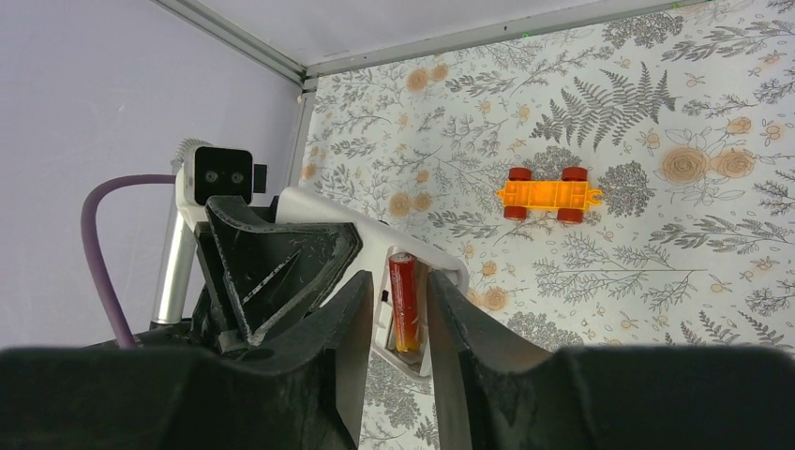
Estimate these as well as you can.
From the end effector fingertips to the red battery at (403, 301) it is 1.5 centimeters.
